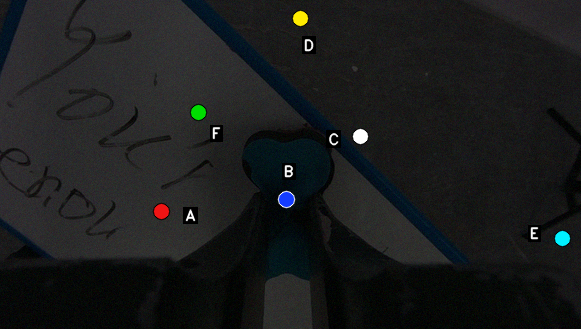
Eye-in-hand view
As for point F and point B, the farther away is point F.
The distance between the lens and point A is 0.190 metres.
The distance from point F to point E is 0.497 metres.
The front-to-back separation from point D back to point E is 0.084 metres.
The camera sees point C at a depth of 0.340 metres.
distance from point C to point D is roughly 0.139 metres
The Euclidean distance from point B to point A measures 0.097 metres.
